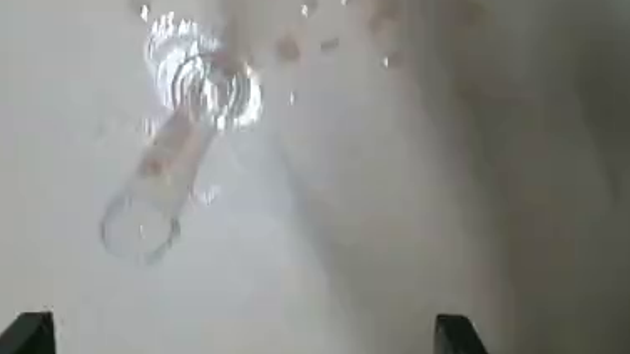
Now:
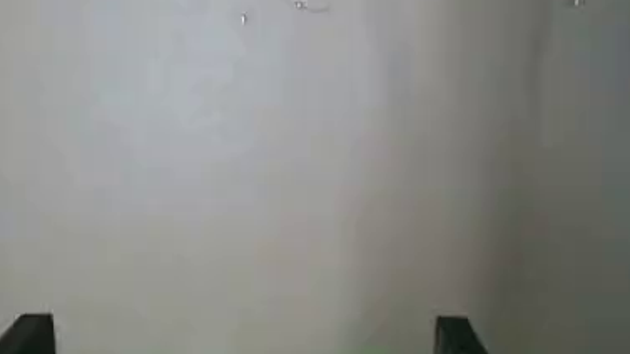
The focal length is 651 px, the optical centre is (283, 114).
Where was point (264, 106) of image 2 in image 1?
[200, 301]
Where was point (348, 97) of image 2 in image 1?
[279, 264]
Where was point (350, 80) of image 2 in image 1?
[274, 248]
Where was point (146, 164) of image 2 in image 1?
out of view
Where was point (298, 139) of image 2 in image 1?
[248, 321]
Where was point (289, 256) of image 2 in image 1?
out of view
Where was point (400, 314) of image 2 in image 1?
out of view
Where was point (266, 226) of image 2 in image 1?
out of view
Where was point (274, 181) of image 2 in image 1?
out of view
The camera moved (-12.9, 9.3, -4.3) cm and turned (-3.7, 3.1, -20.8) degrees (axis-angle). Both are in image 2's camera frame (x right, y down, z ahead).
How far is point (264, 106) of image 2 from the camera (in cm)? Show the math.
Same point in image 1: (200, 301)
Lens distortion: small
With the camera's turn undone = (200, 301) rotated by (3.7, -3.1, 20.8) degrees = (113, 211)
Disparity in x = 113 - 264 = -151 px
Pixels from centre = 113 - 283 = -170 px
Depth = (focal length * move right - pixels from centre * move ahead) / disparity = (651 * (-12.9) - (-170) * (-4.3)) / (-151) = (-8397.9 - 731) / (-151) = -9128.9 / (-151) = 60.5 cm
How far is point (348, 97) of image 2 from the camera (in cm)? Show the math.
Same point in image 1: (279, 264)
Lens distortion: small
With the camera's turn undone = (279, 264) rotated by (3.7, -3.1, 20.8) degrees = (200, 204)
Disparity in x = 200 - 348 = -148 px
Pixels from centre = 200 - 283 = -83 px
Depth = (focal length * move right - pixels from centre * move ahead) / disparity = (651 * (-12.9) - (-83) * (-4.3)) / (-148) = (-8397.9 - 356.9) / (-148) = -8754.8 / (-148) = 59.2 cm
